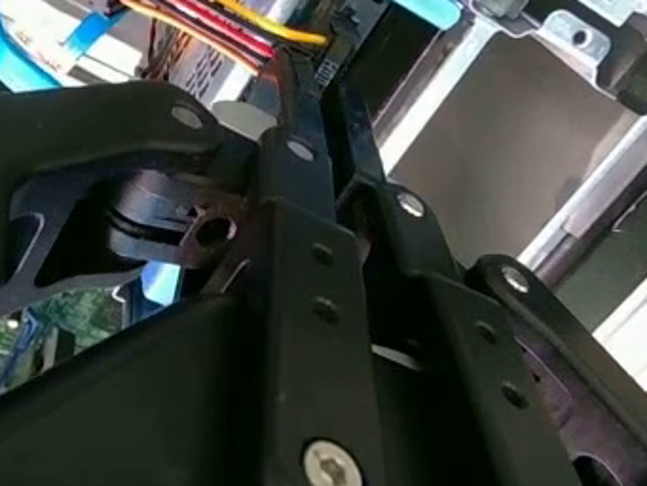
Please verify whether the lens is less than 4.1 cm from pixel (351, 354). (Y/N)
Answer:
N.
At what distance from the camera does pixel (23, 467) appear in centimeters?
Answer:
6.2 cm.
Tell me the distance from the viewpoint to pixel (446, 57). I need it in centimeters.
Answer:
16.3 cm.
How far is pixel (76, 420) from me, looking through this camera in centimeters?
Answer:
6.9 cm.
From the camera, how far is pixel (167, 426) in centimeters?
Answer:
7.3 cm.
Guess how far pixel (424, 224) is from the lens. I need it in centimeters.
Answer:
12.7 cm.
